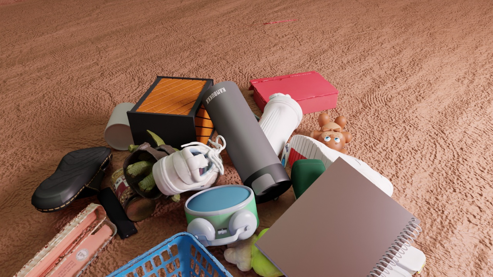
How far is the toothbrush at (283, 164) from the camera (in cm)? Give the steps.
Edges: (287, 142), (275, 200)
Physical size across the line of sight: about 12.8 cm
Size in pixels = sqrt((287 - 275)^2 + (200 - 142)^2) = 59 px
Focal length: about 350 px
Distance from the camera = focal length * physical size / size in pixels = 350 * 12.8 / 59 = 75.9 cm
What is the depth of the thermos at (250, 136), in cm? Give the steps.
Edges: (215, 84), (276, 198)
Physical size across the line of sight: about 25.4 cm
Size in pixels = sqrt((276 - 215)^2 + (198 - 84)^2) = 129 px
Distance from the camera = focal length * physical size / size in pixels = 350 * 25.4 / 129 = 68.9 cm
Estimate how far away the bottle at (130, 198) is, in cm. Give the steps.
Edges: (111, 175), (151, 215)
Physical size across the line of sight: about 10.9 cm
Size in pixels = sqrt((151 - 111)^2 + (215 - 175)^2) = 57 px
Distance from the camera = focal length * physical size / size in pixels = 350 * 10.9 / 57 = 66.9 cm
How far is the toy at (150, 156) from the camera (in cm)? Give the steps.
Edges: (157, 135), (135, 191)
Physical size across the line of sight: about 11.4 cm
Size in pixels = sqrt((157 - 135)^2 + (191 - 135)^2) = 60 px
Distance from the camera = focal length * physical size / size in pixels = 350 * 11.4 / 60 = 66.5 cm
